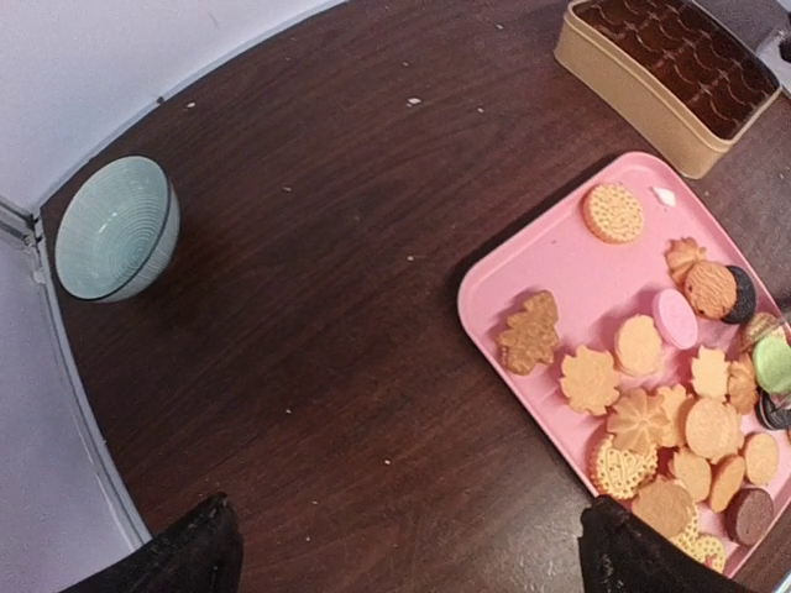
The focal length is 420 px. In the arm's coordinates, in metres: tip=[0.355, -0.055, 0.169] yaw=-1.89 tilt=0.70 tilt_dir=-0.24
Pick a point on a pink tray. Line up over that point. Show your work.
Pink tray: pixel (602, 283)
Where the gripper would land: (425, 464)
Offset right in the picture ≈ 0.123 m
Offset up in the picture ≈ 0.118 m
Picture right, in the arm's axes = (cos(yaw), sin(yaw)) = (cos(-1.89), sin(-1.89)) = (-0.314, -0.949)
Picture up, in the arm's axes = (-sin(yaw), cos(yaw)) = (0.949, -0.314)
Move = offset right × picture right + offset up × picture up = 0.123 × (-0.314, -0.949) + 0.118 × (0.949, -0.314) = (0.073, -0.154) m
Goal = tip + move = (0.355, -0.055) + (0.073, -0.154) = (0.428, -0.209) m
Length of the move = √(0.073² + (-0.154)²) = 0.170 m
Already lined up (within 0.02 m)? 0.170 ≥ 0.02, so no
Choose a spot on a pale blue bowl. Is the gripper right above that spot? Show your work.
Pale blue bowl: pixel (119, 225)
Where the gripper would land: (425, 464)
Offset right in the picture ≈ -0.236 m
Offset up in the picture ≈ 0.159 m
Picture right, in the arm's axes = (cos(yaw), sin(yaw)) = (cos(-1.89), sin(-1.89)) = (-0.314, -0.949)
Picture up, in the arm's axes = (-sin(yaw), cos(yaw)) = (0.949, -0.314)
Move = offset right × picture right + offset up × picture up = -0.236 × (-0.314, -0.949) + 0.159 × (0.949, -0.314) = (0.225, 0.174) m
Goal = tip + move = (0.355, -0.055) + (0.225, 0.174) = (0.580, 0.119) m
Length of the move = √(0.225² + 0.174²) = 0.284 m
Lined up (within 0.02 m)? 0.284 ≥ 0.02, so no
